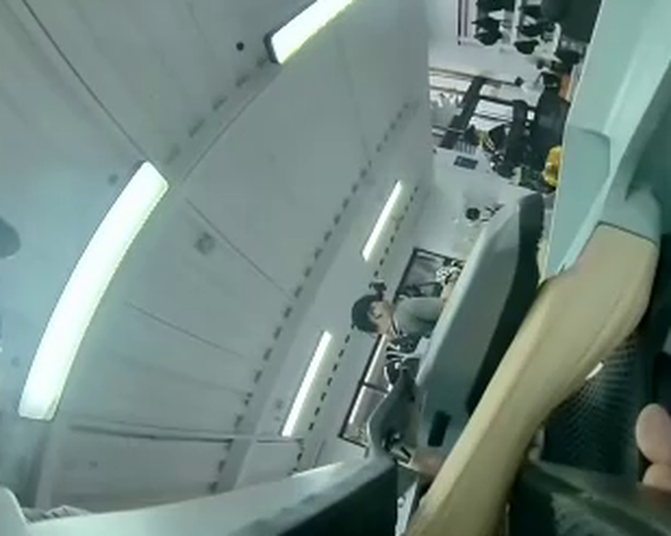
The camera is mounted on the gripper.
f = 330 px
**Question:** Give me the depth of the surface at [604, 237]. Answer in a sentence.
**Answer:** The distance from the camera to the surface at [604, 237] is 0.072 meters.

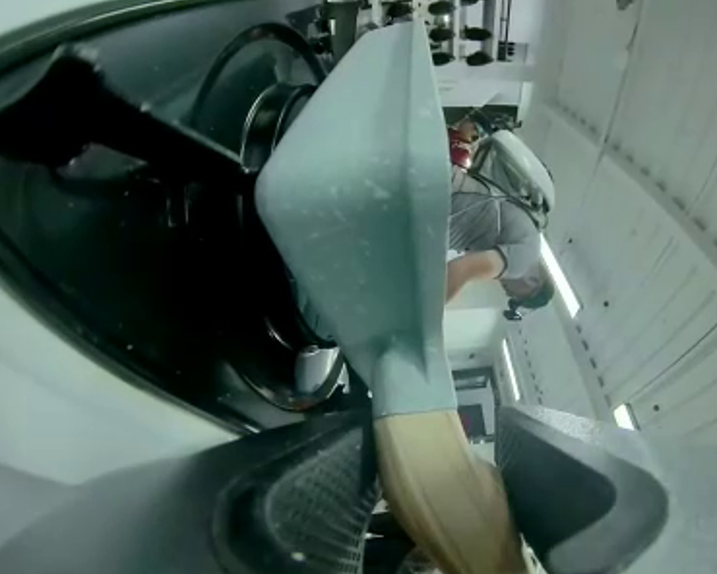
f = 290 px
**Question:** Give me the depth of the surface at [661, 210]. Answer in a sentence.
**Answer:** The distance from the camera to the surface at [661, 210] is 1.273 meters.

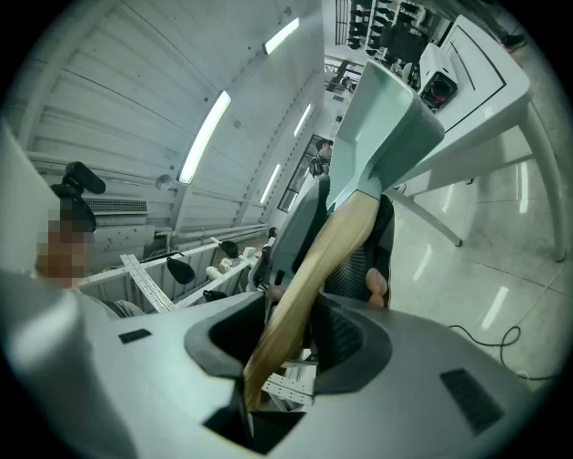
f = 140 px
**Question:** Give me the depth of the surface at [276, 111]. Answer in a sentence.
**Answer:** The distance from the camera to the surface at [276, 111] is 2.605 meters.

